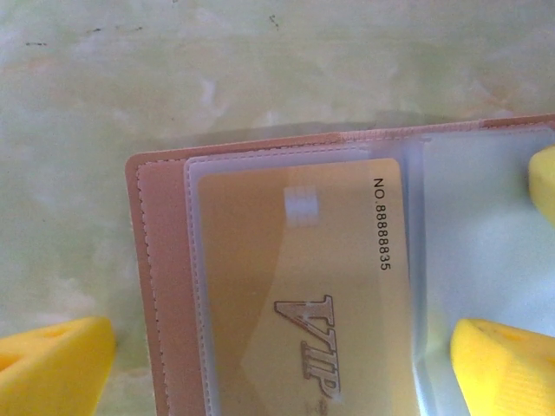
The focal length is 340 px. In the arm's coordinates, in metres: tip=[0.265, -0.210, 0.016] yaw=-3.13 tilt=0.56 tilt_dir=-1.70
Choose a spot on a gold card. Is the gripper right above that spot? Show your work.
Gold card: pixel (295, 287)
Spot straight below the gripper: (281, 314)
Offset right in the picture ~ 0.003 m
Offset up in the picture ~ 0.008 m
Picture right, in the arm's axes = (cos(yaw), sin(yaw)) = (cos(-3.13), sin(-3.13)) = (-1.000, -0.012)
Picture up, in the arm's axes = (-sin(yaw), cos(yaw)) = (0.012, -1.000)
Move = offset right * picture right + offset up * picture up = 0.003 * (-1.000, -0.012) + 0.008 * (0.012, -1.000) = (-0.003, -0.008) m
New position = tip + move = (0.265, -0.210) + (-0.003, -0.008) = (0.262, -0.218) m
Distance to move = sqrt((-0.003)**2 + (-0.008)**2) = 0.009 m
Lined up (within 0.02 m)? 0.009 < 0.02, so yes
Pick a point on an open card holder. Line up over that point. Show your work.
Open card holder: pixel (160, 287)
Spot straight below the gripper: (281, 314)
Offset right in the picture ~ -0.033 m
Offset up in the picture ~ 0.006 m
Picture right, in the arm's axes = (cos(yaw), sin(yaw)) = (cos(-3.13), sin(-3.13)) = (-1.000, -0.012)
Picture up, in the arm's axes = (-sin(yaw), cos(yaw)) = (0.012, -1.000)
Move = offset right * picture right + offset up * picture up = -0.033 * (-1.000, -0.012) + 0.006 * (0.012, -1.000) = (0.033, -0.006) m
New position = tip + move = (0.265, -0.210) + (0.033, -0.006) = (0.298, -0.216) m
Distance to move = sqrt(0.033**2 + (-0.006)**2) = 0.034 m
Lined up already (within 0.02 m)? 0.034 >= 0.02, so no
